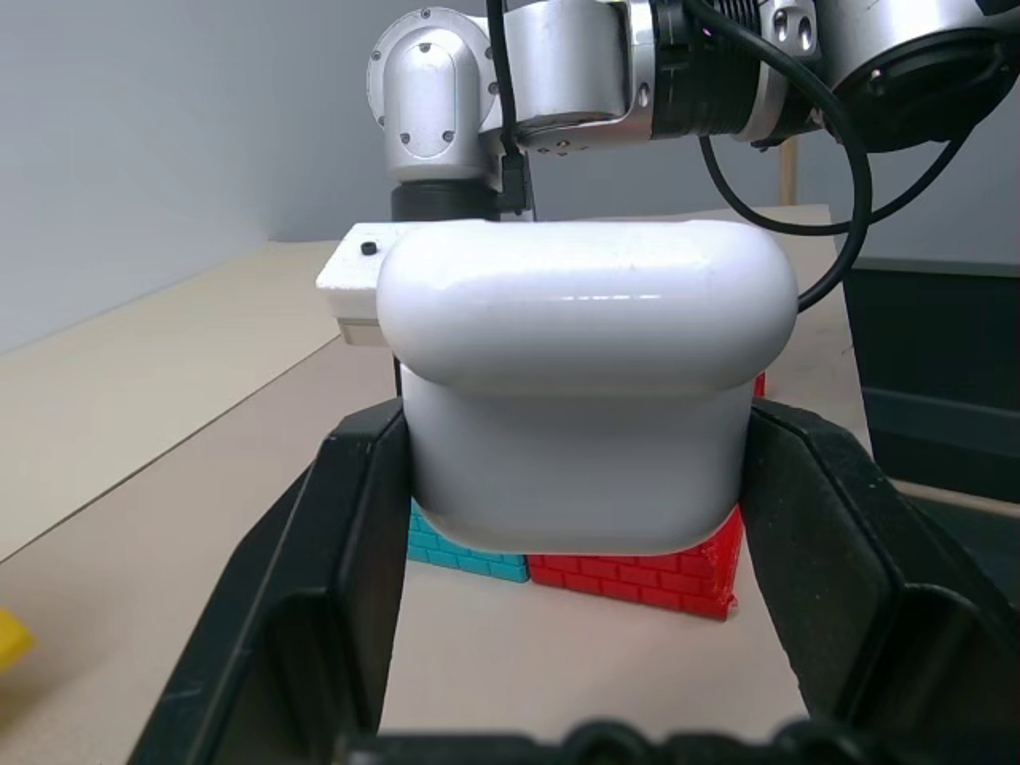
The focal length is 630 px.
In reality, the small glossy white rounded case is 4.7 cm wide.
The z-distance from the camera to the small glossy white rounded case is 7.3 cm.
